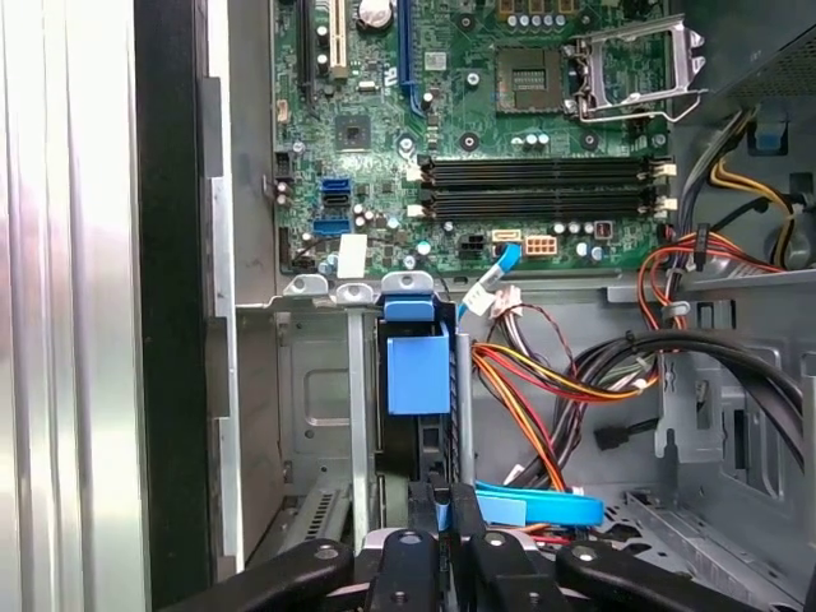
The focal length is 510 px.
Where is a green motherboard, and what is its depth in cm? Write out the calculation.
Position in the image: (395, 89)
Edges: (276, 138), (667, 138)
Size in the image = 667 - 276 = 391 px
Physical size ≈ 24.4 cm
Distance = focal length × physical size / size in the image = 510 × 24.4 / 391 = 31.8 cm
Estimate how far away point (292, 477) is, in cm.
32.4
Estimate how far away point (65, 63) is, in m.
0.329
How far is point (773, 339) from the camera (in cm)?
23.2
